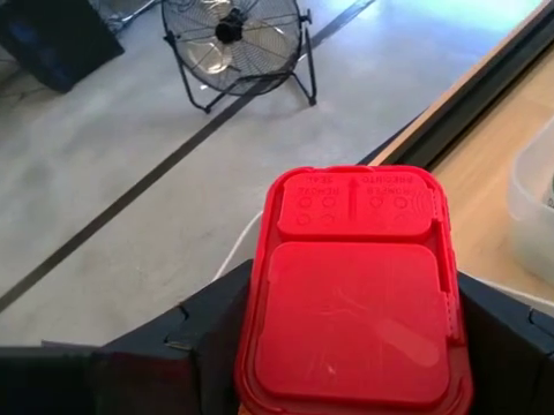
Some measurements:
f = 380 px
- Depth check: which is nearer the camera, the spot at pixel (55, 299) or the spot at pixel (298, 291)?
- The spot at pixel (298, 291).
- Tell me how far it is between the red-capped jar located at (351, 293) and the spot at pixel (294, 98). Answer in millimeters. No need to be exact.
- 1600 mm.
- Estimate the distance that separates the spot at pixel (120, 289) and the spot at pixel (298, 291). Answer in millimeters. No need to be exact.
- 1393 mm.
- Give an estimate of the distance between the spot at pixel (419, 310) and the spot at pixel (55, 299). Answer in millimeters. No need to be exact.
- 1609 mm.
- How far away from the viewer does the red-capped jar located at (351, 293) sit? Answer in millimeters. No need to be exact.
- 80 mm.
